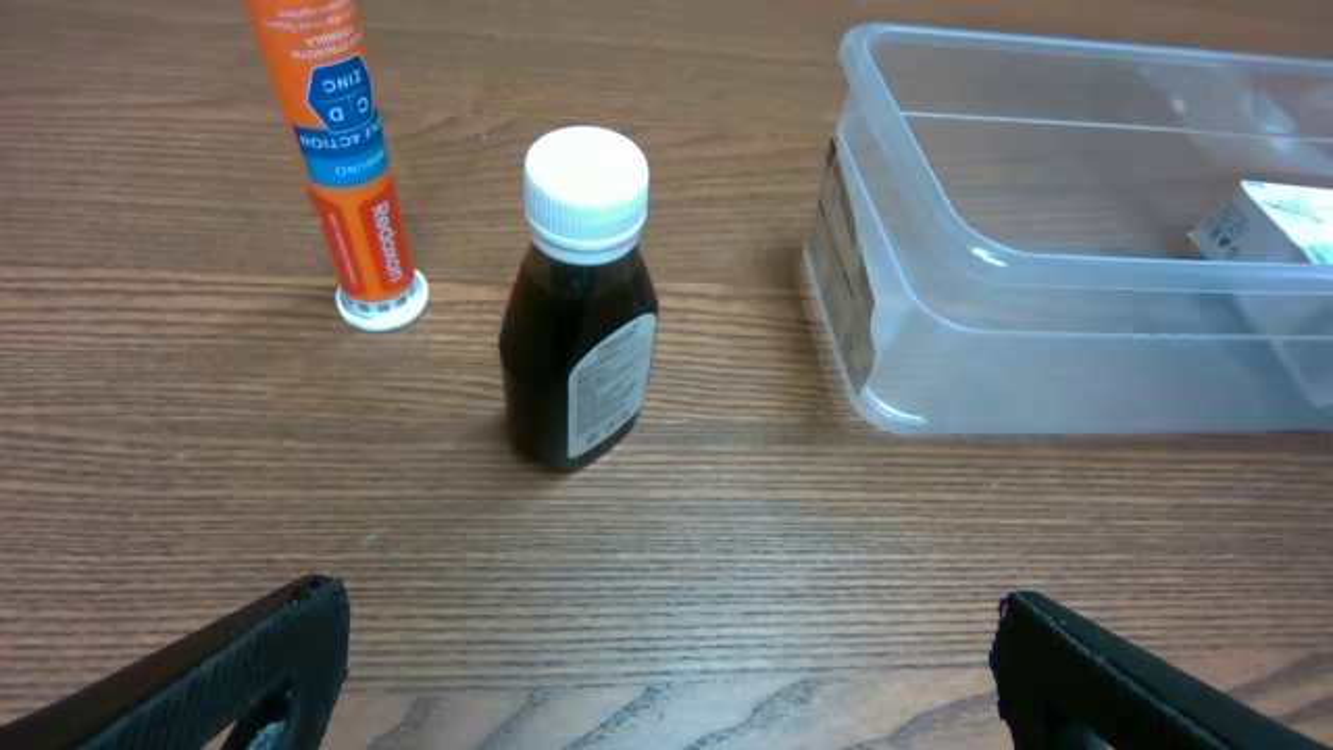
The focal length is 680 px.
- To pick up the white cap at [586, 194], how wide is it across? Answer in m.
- 0.028 m.
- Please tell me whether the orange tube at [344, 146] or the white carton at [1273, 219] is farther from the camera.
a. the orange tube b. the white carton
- b
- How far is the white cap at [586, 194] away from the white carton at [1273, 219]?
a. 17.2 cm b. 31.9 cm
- b
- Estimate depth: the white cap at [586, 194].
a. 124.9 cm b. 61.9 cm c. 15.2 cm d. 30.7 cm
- c
